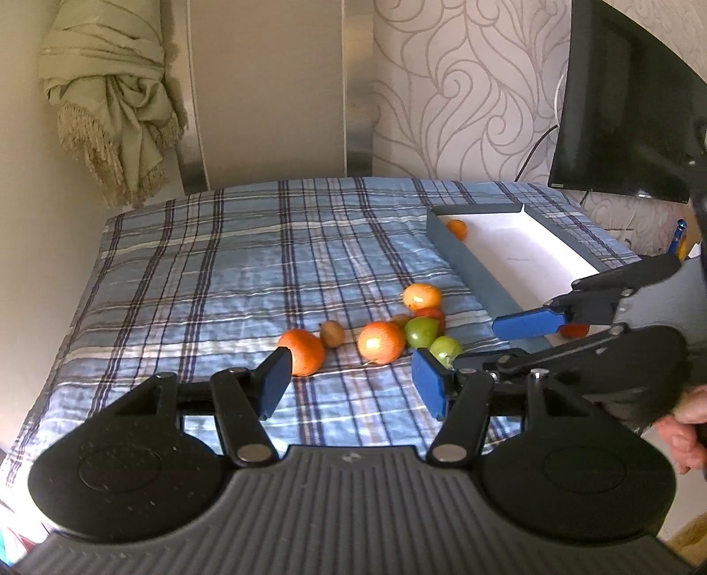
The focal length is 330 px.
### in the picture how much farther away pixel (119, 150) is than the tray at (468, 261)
~2.9 inches

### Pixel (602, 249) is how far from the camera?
~17.3 inches

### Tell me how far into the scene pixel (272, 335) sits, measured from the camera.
~12.0 inches

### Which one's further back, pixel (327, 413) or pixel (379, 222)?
Pixel (379, 222)

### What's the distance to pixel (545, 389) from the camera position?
~3.2 inches

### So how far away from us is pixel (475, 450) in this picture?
~2.4 inches

